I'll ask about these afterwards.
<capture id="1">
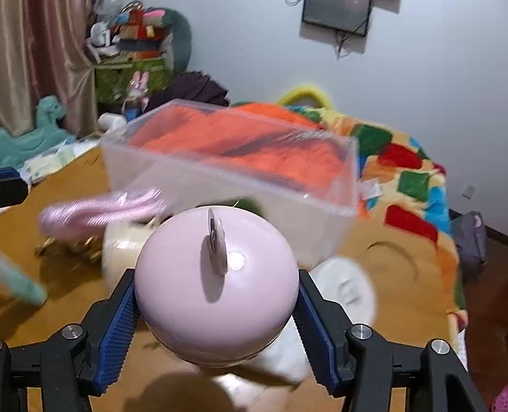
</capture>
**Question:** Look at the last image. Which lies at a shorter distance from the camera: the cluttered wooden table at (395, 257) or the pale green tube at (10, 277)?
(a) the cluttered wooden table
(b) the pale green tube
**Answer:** b

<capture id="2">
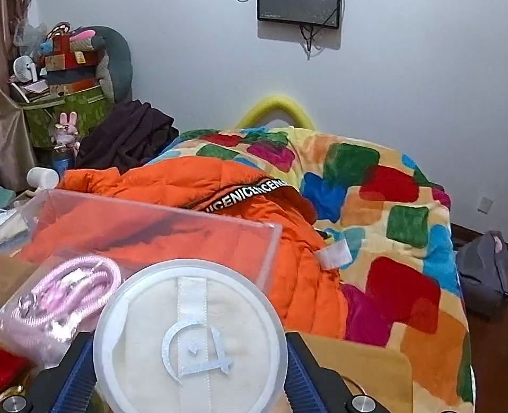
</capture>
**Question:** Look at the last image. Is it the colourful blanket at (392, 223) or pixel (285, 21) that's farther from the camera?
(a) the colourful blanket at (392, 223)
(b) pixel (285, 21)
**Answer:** b

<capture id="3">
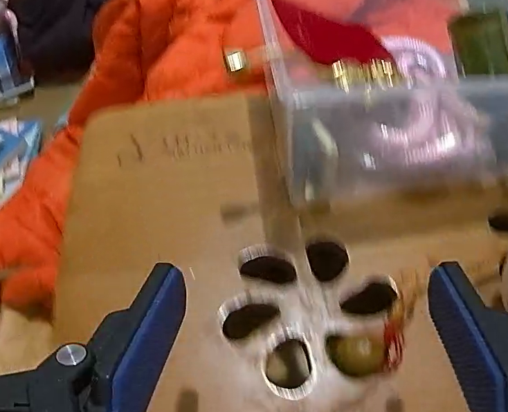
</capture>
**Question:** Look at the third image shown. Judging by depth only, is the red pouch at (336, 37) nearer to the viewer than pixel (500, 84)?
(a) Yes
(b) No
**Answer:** b

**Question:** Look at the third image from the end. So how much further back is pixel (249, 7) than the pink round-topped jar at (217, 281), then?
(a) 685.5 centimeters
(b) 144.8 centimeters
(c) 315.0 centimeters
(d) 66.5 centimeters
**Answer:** b

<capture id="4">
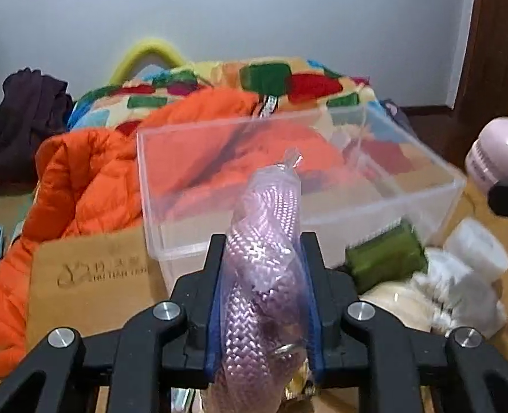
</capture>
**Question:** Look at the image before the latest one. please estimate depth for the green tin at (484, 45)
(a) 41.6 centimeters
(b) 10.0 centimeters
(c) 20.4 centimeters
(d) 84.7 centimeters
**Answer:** c

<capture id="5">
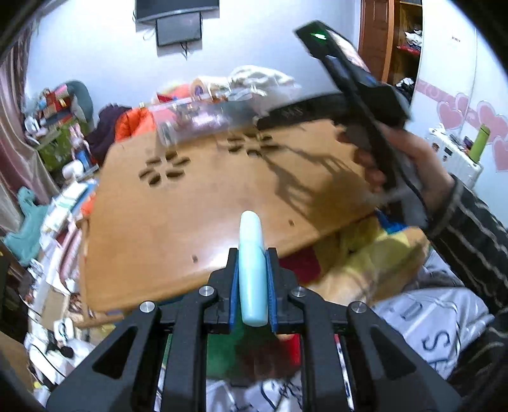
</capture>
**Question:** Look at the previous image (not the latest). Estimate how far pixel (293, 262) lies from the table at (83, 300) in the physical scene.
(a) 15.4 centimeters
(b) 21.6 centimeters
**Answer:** b

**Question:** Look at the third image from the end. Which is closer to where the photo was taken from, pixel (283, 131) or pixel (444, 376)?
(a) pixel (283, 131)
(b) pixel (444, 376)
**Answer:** b

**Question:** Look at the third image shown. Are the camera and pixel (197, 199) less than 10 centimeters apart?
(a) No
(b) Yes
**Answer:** a

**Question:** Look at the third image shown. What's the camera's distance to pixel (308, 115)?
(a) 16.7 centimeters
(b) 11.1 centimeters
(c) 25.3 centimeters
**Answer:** a

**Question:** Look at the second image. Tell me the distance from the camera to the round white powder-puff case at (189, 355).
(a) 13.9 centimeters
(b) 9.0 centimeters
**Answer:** b

